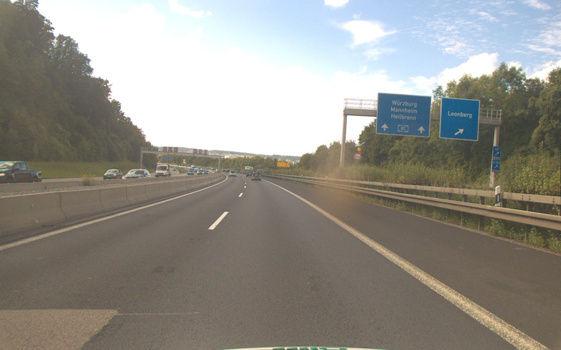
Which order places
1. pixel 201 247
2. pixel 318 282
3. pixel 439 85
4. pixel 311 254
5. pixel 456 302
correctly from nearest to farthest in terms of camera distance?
pixel 456 302
pixel 318 282
pixel 311 254
pixel 201 247
pixel 439 85

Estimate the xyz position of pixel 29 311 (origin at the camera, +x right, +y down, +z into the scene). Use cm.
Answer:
(-280, 145, 516)

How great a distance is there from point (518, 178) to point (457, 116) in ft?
123

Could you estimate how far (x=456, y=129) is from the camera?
46.5 m

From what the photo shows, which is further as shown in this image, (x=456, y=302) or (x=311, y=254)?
(x=311, y=254)

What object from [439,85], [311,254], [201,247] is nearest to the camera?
[311,254]

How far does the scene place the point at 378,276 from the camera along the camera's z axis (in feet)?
23.6

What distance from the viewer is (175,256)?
341 inches

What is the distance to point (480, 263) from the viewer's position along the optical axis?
27.3 feet

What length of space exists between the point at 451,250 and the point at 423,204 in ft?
38.6

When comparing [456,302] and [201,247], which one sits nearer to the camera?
[456,302]

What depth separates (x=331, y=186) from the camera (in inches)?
1785

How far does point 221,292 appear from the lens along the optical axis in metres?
6.12

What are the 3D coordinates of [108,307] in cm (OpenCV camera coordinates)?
(-202, 148, 539)

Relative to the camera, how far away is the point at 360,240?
36.0ft

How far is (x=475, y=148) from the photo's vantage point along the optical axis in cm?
5836

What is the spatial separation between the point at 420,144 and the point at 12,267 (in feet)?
239

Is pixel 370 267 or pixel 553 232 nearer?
pixel 370 267

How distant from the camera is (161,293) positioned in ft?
19.9

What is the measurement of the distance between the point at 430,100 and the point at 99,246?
43.5m

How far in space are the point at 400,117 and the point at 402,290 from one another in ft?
142

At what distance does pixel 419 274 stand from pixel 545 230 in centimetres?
659

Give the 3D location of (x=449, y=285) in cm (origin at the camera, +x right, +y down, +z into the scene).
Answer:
(233, 152, 667)
